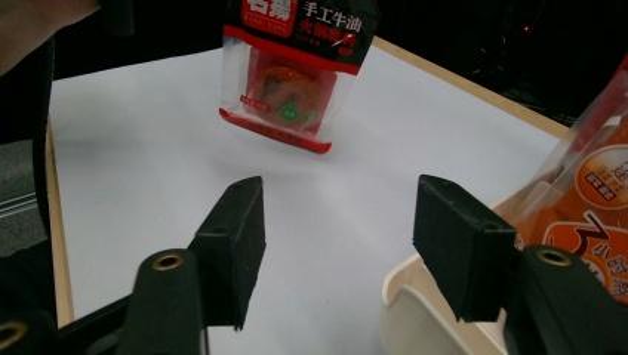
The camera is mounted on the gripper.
So how far away from us is point [493, 181] in this picture?

0.330 metres

Find the distance between point [440, 154] and the camera.

0.360 metres

Estimate how far from the lens point [234, 40] is.

0.271 metres

How far back from the lens is point [514, 314]?

0.065 metres

